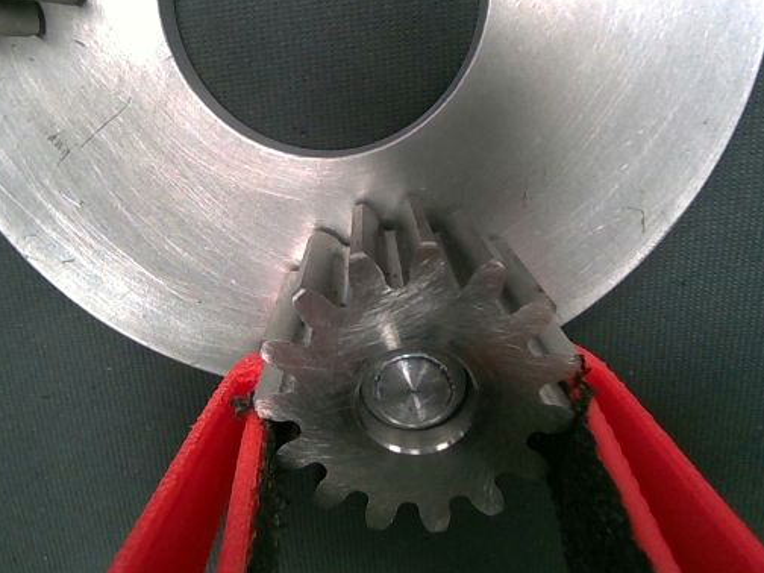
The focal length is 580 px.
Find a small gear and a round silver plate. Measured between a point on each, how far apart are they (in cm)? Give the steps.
Small gear: pixel (422, 356), depth: about 7.2 cm
Round silver plate: pixel (584, 122), depth: about 9.4 cm
Offset in the image plane: about 4.3 cm
Depth offset = 9.4 - 7.2 = 2.2 cm
Distance = sqrt(offset in the image plane^2 + depth offset^2) = sqrt(4.3^2 + 2.2^2) = 4.8 cm
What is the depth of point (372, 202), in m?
0.099
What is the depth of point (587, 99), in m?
0.093
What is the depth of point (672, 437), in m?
0.117
